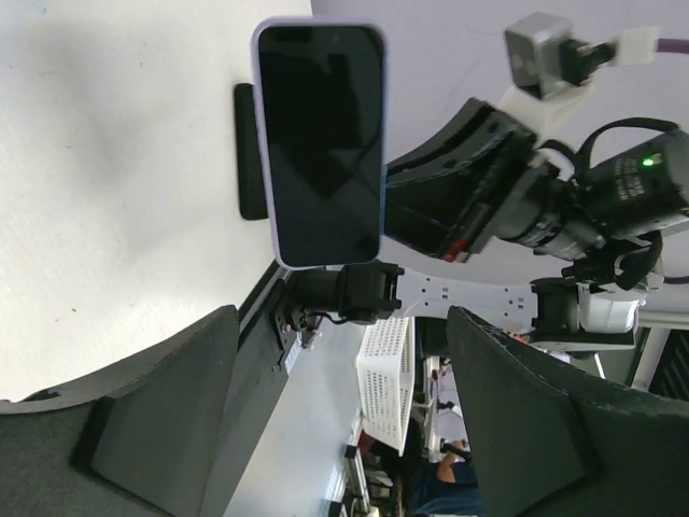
how far apart pixel column 350, row 481 and pixel column 241, row 47
A. 0.26 m
B. 0.86 m
C. 0.48 m
D. 0.15 m
Answer: B
How much more depth does pixel column 241, row 47 have than pixel column 166, row 240?
A. 0.19 m
B. 0.34 m
C. 0.63 m
D. 0.10 m
Answer: D
I want to know how far pixel column 166, row 240 is from pixel column 531, row 273.
A. 0.44 m
B. 1.11 m
C. 0.70 m
Answer: C
Quick one: depth of pixel column 350, row 481?
A. 0.52 m
B. 0.92 m
Answer: B
In terms of distance to the camera, which is greater: pixel column 531, row 273 or pixel column 642, row 359?
A. pixel column 531, row 273
B. pixel column 642, row 359
Answer: B
Is the distance from the camera to pixel column 561, row 285 smaller than the distance from the camera to pixel column 19, row 290?
A. Yes
B. No
Answer: B
I need the actual distance from pixel column 642, row 359 to pixel column 19, row 290, not the on-screen one.
A. 4.82 m
B. 49.58 m
C. 10.48 m
D. 22.79 m
Answer: A
